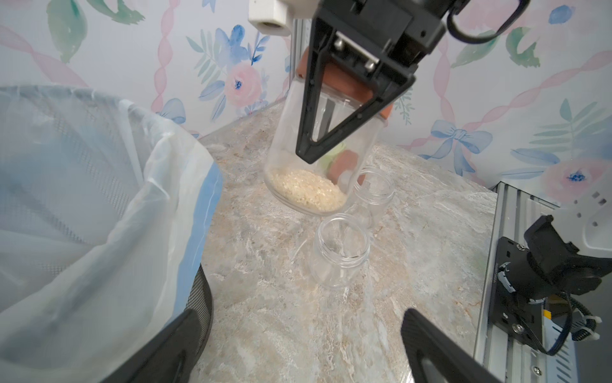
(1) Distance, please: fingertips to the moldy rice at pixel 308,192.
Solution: Around 4.1 inches
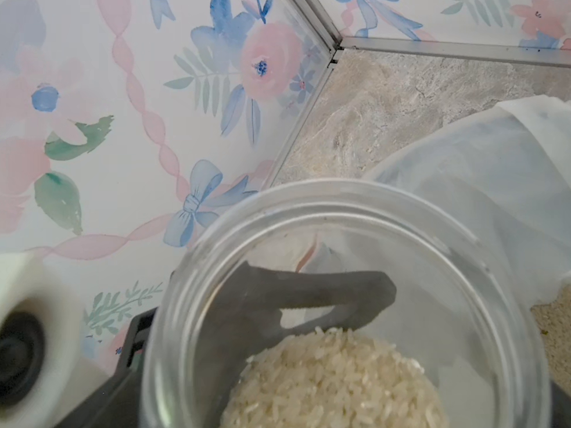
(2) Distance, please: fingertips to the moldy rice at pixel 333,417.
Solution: Around 0.5 inches
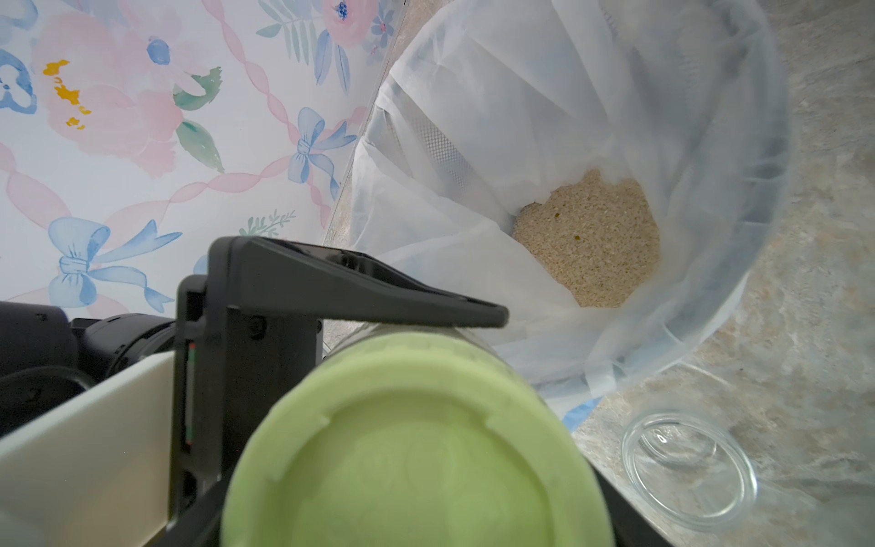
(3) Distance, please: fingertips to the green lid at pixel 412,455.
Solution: Around 1.6 inches
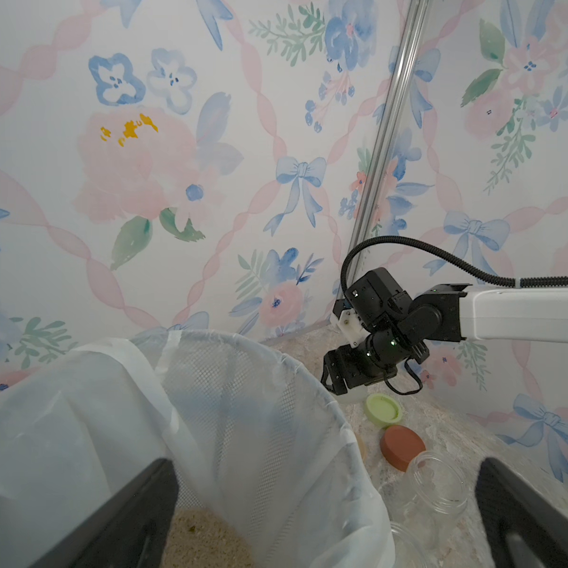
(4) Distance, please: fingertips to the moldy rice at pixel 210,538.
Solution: Around 14.5 inches
